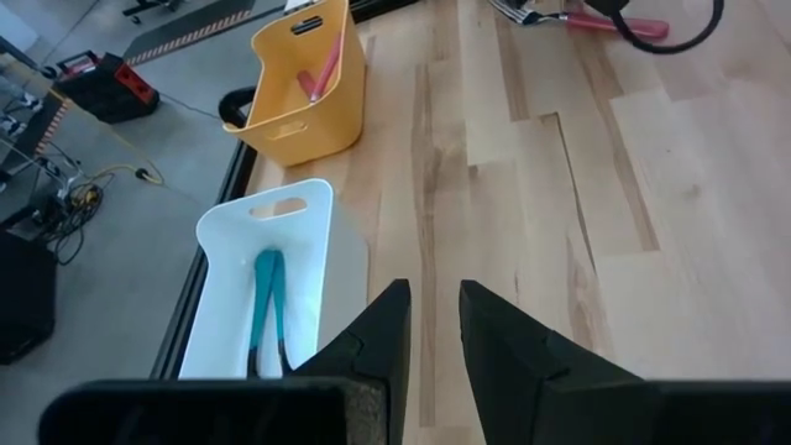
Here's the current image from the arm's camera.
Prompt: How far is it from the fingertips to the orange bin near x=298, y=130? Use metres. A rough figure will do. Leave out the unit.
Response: 0.35

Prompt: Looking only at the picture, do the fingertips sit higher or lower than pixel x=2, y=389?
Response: Higher.

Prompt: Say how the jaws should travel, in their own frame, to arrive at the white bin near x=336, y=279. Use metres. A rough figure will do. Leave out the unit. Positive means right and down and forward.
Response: [-0.06, 0.08, 0.16]

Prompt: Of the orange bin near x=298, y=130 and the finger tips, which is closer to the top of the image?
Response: The orange bin near x=298, y=130.

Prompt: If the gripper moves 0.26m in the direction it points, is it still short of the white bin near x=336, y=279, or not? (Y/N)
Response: N.

